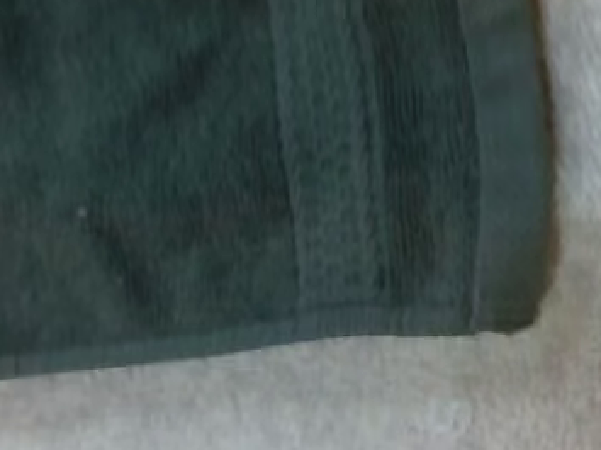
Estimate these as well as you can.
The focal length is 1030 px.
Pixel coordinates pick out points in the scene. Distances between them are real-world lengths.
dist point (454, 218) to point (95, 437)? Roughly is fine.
Approx. 12 centimetres.
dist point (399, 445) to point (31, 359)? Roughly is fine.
Approx. 11 centimetres.
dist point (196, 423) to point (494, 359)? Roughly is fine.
Approx. 9 centimetres.
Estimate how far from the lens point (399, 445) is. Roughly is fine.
Approx. 27 centimetres.
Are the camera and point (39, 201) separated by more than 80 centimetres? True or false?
False.
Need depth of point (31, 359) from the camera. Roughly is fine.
Approx. 31 centimetres.
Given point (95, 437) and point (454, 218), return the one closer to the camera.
Point (454, 218).
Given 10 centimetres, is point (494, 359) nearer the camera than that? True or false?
False.
